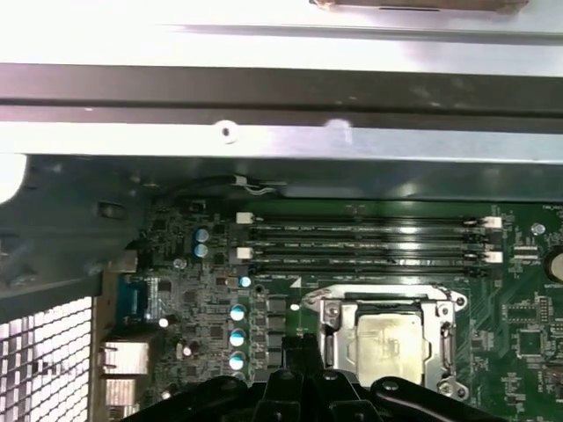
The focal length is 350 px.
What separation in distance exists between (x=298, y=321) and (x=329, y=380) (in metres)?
0.11

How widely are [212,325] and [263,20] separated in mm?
214

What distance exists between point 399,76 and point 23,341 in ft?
0.50

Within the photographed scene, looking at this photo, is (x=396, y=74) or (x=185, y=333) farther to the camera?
(x=185, y=333)

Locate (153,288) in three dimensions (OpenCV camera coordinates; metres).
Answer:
(-0.078, 0.046, 0.214)

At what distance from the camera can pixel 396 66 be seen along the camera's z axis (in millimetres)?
253

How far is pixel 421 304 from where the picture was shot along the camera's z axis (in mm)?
211

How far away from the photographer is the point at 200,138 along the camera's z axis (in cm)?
7.1

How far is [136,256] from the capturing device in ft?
0.63

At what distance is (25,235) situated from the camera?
3.75 inches

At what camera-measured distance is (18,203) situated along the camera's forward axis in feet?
0.28

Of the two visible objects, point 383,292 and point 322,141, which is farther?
point 383,292

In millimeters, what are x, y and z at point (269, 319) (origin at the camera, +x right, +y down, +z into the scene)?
(-6, 63, 208)

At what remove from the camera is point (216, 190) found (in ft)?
0.65

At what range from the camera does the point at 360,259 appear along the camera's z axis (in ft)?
0.71

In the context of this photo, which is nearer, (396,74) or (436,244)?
(396,74)

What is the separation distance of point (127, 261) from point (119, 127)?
0.14m

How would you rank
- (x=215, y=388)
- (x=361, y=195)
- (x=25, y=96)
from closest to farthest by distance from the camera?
(x=25, y=96) < (x=215, y=388) < (x=361, y=195)

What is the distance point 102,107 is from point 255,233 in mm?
145

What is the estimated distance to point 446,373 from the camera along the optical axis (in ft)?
0.69

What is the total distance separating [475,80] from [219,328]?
188mm

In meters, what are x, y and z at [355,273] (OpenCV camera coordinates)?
(0.047, 0.037, 0.217)

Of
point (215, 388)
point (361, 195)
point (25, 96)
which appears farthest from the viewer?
point (361, 195)
